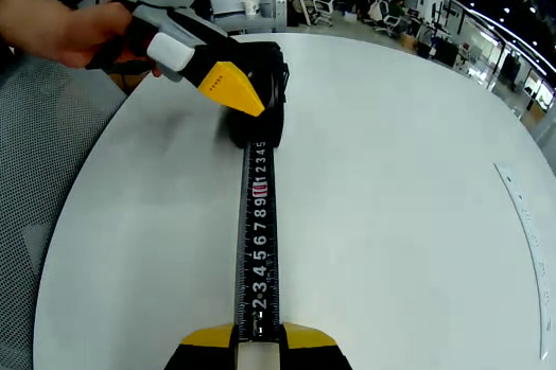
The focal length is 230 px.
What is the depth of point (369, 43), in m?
0.38
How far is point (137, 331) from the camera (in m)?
0.13
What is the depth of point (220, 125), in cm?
22.1
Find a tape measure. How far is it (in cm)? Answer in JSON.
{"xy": [257, 311], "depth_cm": 11.3}
